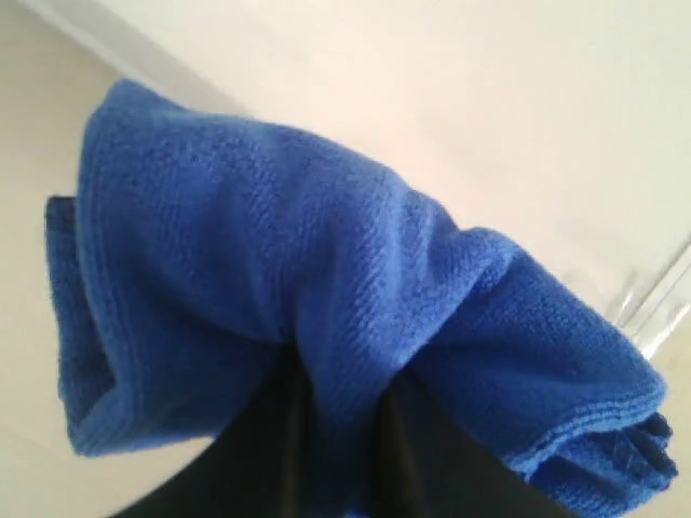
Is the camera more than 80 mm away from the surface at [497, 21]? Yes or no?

yes

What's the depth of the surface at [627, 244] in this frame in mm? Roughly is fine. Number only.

199

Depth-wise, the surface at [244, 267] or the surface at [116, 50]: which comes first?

surface at [244, 267]

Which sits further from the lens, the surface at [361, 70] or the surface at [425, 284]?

surface at [361, 70]

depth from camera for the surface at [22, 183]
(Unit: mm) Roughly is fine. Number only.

194

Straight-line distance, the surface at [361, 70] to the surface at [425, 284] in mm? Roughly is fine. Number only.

110

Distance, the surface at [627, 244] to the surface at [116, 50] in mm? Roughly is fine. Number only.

196

